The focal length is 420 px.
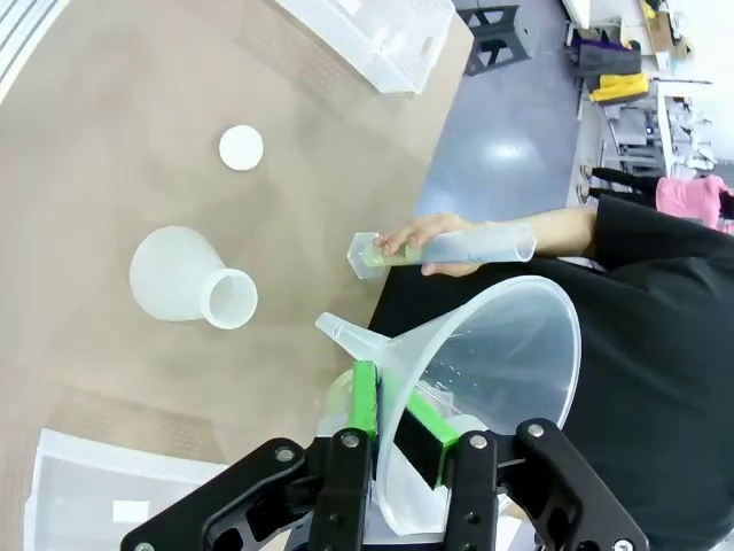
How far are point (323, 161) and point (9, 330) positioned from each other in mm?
448

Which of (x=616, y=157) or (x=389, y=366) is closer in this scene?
(x=389, y=366)

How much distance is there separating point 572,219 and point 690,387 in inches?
12.67

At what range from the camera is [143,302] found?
398 millimetres

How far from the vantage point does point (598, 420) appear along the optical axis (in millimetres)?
412

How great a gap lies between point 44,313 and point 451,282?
534 mm

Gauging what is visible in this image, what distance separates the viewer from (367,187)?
2.029 feet

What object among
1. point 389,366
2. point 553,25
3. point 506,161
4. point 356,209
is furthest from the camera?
point 553,25

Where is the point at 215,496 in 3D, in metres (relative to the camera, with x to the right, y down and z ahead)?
(-0.037, 0.051, 0.086)

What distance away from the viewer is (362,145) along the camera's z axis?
599 millimetres

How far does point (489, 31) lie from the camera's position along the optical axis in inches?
70.33

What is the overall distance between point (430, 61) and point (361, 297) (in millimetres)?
381

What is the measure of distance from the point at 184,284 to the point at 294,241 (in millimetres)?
229

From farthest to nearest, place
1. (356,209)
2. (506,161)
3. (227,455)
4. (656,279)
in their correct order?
1. (506,161)
2. (356,209)
3. (227,455)
4. (656,279)

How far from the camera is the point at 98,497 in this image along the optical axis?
384 millimetres

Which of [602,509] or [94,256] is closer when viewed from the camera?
[602,509]

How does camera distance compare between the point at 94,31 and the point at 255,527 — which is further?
the point at 94,31

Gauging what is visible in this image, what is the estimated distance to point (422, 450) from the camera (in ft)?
0.392

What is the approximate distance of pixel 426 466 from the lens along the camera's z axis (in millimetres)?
119

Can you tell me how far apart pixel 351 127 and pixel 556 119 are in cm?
315.4

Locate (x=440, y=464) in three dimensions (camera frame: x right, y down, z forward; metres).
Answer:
(0.021, 0.052, 0.111)

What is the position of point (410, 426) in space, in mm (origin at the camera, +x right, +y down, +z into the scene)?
(13, 46, 127)

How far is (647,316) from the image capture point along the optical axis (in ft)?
1.371
